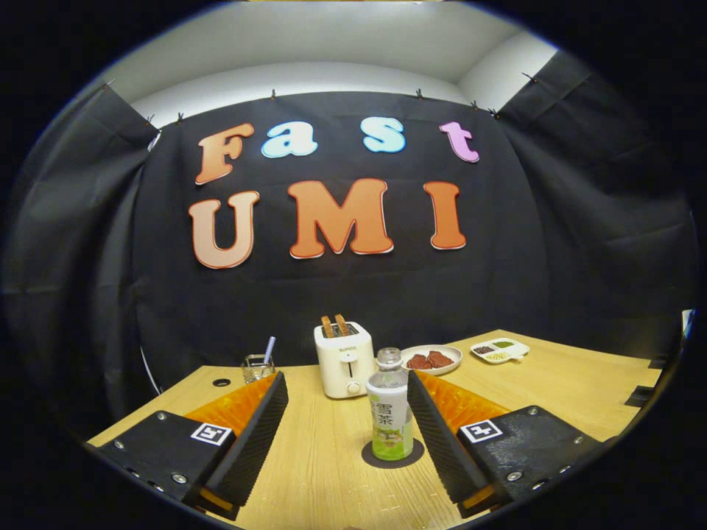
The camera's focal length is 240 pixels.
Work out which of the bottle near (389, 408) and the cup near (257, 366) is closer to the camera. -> The bottle.
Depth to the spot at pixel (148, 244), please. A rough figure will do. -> About 66 cm.
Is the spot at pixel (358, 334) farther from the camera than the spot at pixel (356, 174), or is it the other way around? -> The spot at pixel (356, 174).
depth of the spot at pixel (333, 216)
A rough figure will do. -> About 74 cm.
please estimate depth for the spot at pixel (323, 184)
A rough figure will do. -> About 76 cm.
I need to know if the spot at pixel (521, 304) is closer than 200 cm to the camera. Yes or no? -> Yes.
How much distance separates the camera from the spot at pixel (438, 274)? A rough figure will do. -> About 77 cm.
